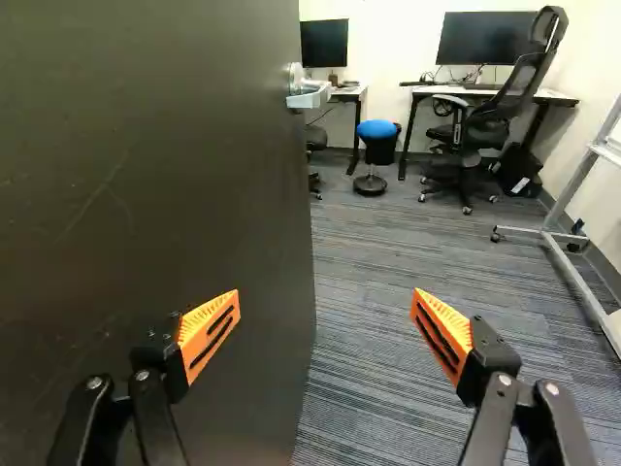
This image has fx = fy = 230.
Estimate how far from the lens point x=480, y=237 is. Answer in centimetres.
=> Roughly 162.2 centimetres from the viewpoint.
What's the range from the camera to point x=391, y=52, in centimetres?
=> About 221.1 centimetres from the camera.
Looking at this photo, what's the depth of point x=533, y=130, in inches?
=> It's roughly 83.3 inches from the lens.
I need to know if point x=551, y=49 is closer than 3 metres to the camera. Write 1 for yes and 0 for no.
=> 1
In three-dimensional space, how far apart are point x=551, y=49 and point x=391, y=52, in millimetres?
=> Looks like 1358 millimetres.
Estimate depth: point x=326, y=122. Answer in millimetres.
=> That's 2789 millimetres.
